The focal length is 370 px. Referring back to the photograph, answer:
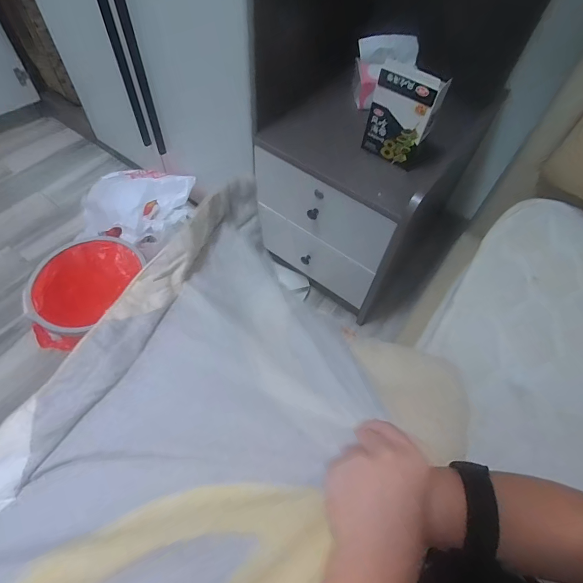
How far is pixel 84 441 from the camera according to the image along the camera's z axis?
32.2 cm

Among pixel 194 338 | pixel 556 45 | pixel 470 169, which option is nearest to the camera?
pixel 194 338

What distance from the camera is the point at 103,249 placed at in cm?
87.0

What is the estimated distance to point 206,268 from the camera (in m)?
0.469

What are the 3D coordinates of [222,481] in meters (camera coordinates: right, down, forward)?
(-0.056, 0.156, 0.300)

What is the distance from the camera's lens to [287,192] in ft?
2.906

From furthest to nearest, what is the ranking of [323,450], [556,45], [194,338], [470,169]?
[470,169] → [556,45] → [194,338] → [323,450]

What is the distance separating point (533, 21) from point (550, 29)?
5.4 cm

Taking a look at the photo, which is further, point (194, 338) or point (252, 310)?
point (252, 310)

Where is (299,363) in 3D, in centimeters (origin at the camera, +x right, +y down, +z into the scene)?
(0.9, 7.3, 37.1)

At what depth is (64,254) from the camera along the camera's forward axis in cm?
84.0

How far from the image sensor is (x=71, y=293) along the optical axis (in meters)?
0.863

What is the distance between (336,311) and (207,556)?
925 millimetres

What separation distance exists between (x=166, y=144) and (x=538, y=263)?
986mm

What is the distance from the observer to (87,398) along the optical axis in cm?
33.7

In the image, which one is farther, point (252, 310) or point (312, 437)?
point (252, 310)

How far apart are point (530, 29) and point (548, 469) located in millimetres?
931

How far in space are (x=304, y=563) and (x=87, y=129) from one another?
5.395ft

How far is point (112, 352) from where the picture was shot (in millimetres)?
354

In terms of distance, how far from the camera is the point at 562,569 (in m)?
0.248

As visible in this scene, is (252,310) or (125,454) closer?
(125,454)

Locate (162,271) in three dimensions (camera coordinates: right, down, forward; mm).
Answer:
(-149, -23, 419)

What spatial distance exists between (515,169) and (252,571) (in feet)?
3.118
